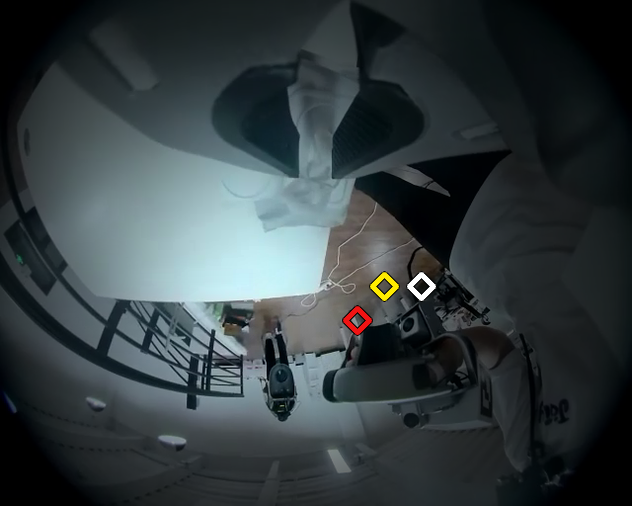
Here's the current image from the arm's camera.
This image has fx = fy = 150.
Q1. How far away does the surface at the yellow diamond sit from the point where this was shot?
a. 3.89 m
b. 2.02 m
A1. b

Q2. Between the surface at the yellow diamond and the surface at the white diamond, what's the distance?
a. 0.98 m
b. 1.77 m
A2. a

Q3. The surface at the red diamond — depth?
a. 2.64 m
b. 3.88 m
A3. a

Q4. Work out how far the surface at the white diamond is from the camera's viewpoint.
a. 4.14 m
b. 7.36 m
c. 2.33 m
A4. c

